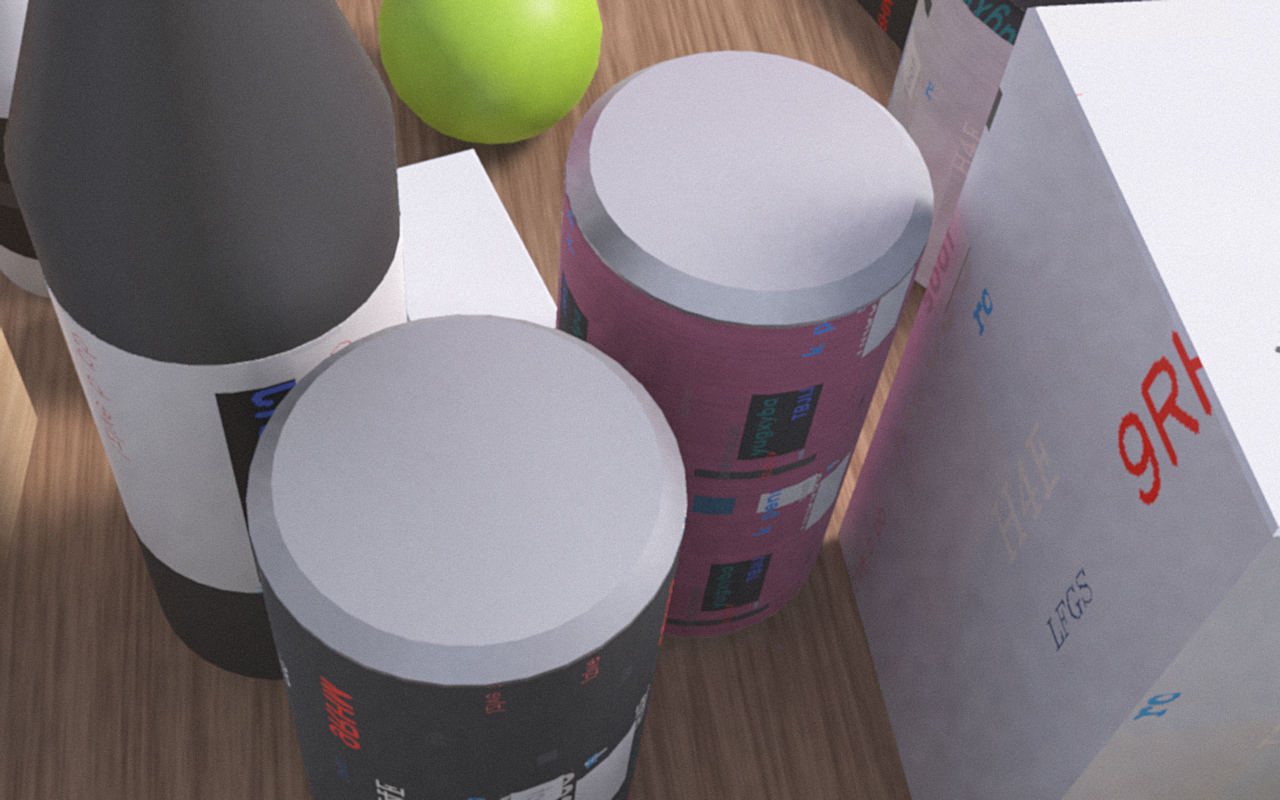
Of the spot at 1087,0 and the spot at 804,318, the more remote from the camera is the spot at 1087,0.
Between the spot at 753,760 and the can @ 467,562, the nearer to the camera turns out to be the can @ 467,562.
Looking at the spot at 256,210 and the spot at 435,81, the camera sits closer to the spot at 256,210.
